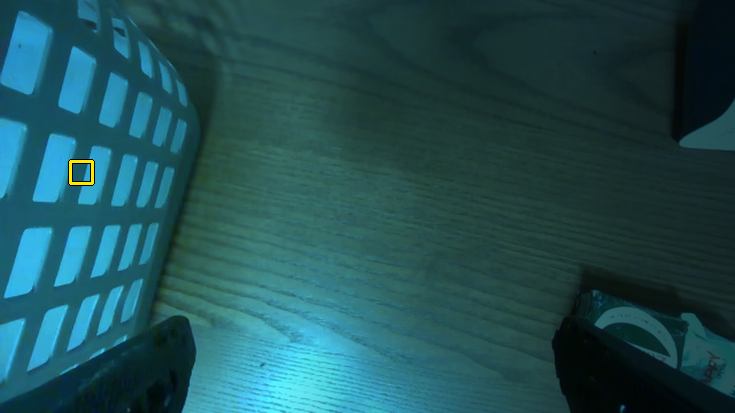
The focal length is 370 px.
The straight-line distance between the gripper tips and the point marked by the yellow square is 14.3 centimetres.
